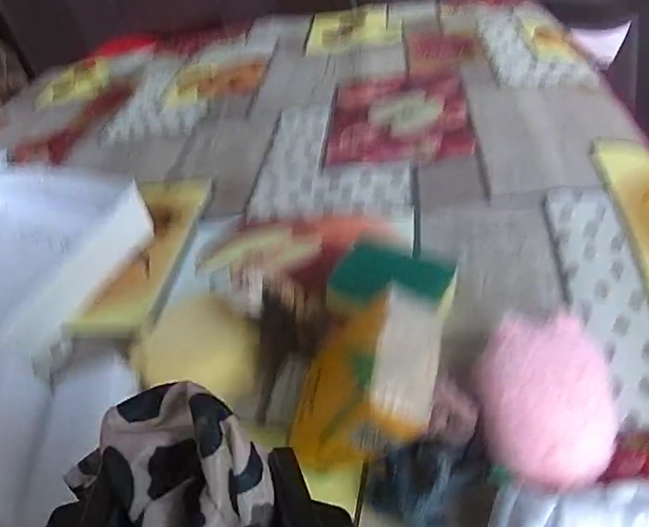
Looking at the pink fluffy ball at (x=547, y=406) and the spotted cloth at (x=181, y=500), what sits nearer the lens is the spotted cloth.
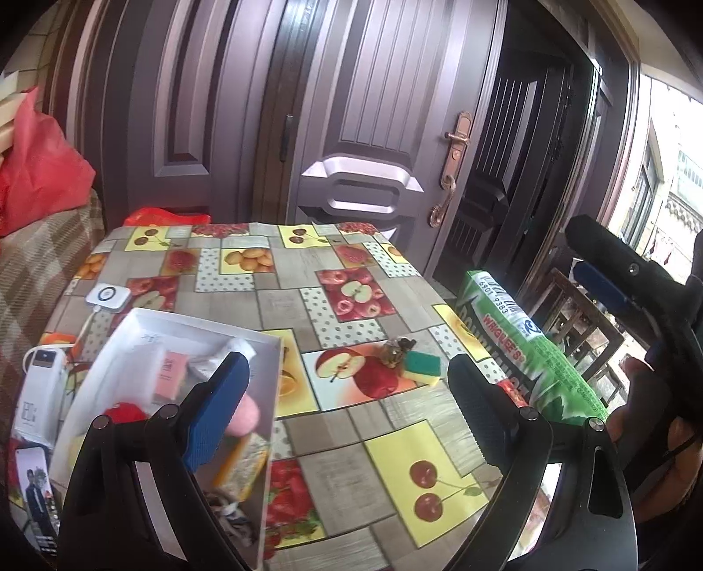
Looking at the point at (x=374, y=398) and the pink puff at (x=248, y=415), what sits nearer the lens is the pink puff at (x=248, y=415).
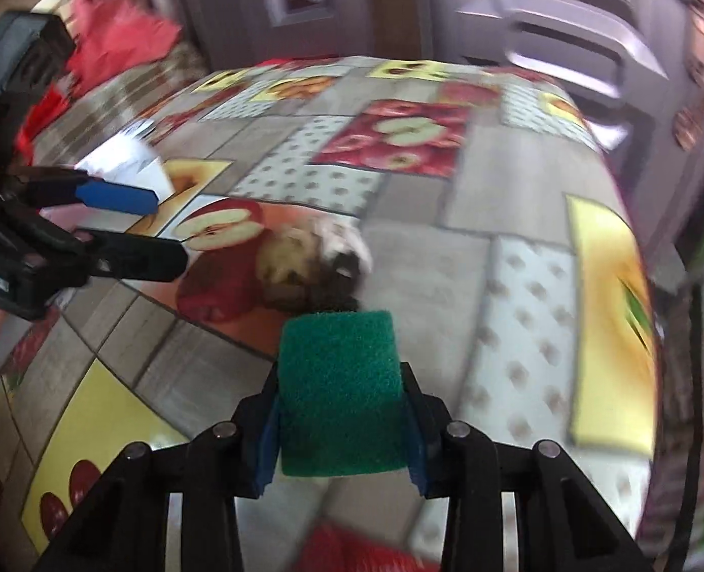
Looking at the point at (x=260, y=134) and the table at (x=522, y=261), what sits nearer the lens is the table at (x=522, y=261).
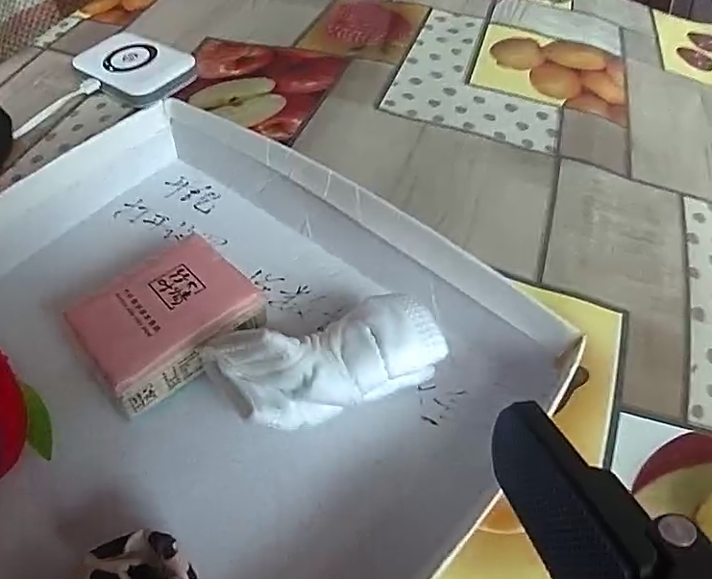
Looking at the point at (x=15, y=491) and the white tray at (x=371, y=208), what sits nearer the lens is the point at (x=15, y=491).
